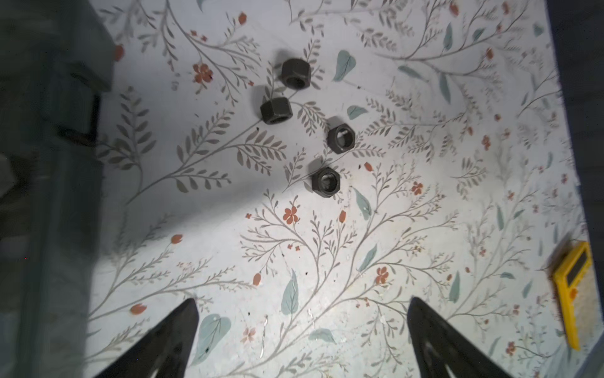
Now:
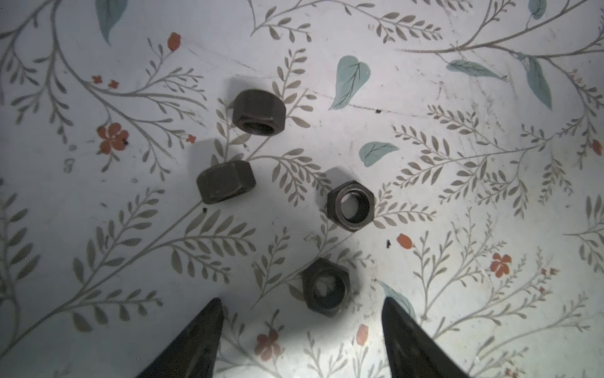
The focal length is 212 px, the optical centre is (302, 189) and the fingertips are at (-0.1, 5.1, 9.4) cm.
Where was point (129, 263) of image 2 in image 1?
[211, 154]
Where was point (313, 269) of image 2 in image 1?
[321, 171]
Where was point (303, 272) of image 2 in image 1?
[312, 175]
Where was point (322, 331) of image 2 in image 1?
[321, 211]
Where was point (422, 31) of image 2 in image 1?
[386, 44]
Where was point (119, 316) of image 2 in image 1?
[204, 186]
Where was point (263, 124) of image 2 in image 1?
[300, 80]
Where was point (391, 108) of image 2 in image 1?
[365, 87]
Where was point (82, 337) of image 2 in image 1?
[182, 195]
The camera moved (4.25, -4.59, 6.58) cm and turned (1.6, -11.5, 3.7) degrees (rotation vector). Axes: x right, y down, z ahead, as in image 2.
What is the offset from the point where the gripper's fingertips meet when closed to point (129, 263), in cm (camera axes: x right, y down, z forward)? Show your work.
Same point in image 1: (211, 154)
Lens distortion: small
Without the rotation = (211, 154) rotated by (-1.6, 11.5, -3.7) degrees = (256, 166)
Disparity in x = 256 − 129 = 127 px
Pixels from centre = 256 − 302 = -46 px
Depth = (focal length × move right − pixels from centre × move ahead) / disparity = (212 × 4.25 − (-46) × 6.58) / 127 = (901 − (-302.68)) / 127 = 1203.68 / 127 = 9.5 cm
Right of the camera ≈ -7.7 cm
Down from the camera ≈ 3.1 cm
From the fingertips = (right, down, depth) − fingertips = (-7.7, 3.1, 9.5) − (-0.1, 5.1, 9.4) = (-7.6, -2.0, 0.1) cm
Between the fingers? no
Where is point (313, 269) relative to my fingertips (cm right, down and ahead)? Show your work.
Same point in image 1: (321, 171)
Lens distortion: small, but non-square pixels can throw off triangulation
Depth by eye ≈ 9.9 cm
Right of the camera ≈ 0.5 cm
Down from the camera ≈ 3.5 cm
From the fingertips = (right, down, depth) − fingertips = (0.5, 3.5, 9.9) − (-0.1, 5.1, 9.4) = (0.6, -1.6, 0.5) cm
Between the fingers? maybe
